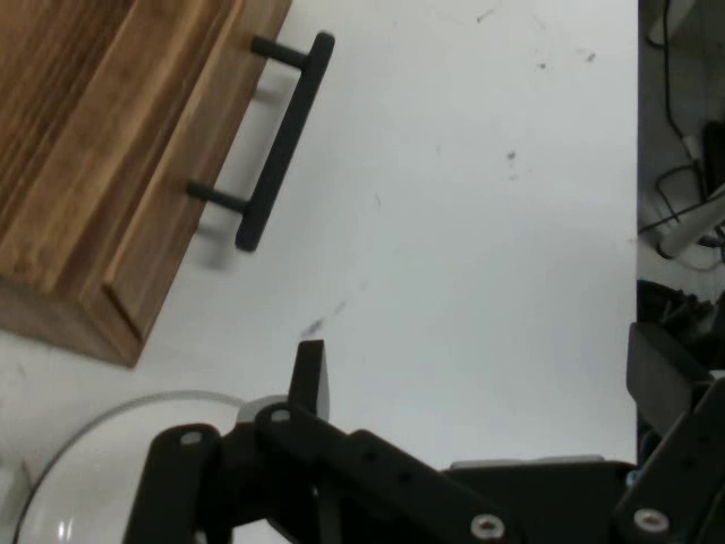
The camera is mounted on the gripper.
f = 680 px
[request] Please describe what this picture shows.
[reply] The picture shows a white, lightly marked surface with a wooden box-like item, a rounded transparent or pale object at the lower left, and the black parts of a gripper along the bottom edge.
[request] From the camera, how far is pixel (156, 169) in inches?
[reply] 15.5 inches.
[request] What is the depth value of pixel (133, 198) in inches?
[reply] 15.0 inches.
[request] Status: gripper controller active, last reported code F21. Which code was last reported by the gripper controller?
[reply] F21
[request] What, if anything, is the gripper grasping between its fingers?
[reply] Nothing visible.
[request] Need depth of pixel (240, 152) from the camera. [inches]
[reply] 21.5 inches.
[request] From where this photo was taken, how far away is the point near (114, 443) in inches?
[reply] 16.9 inches.
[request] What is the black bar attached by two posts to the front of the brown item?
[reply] It is a handle.
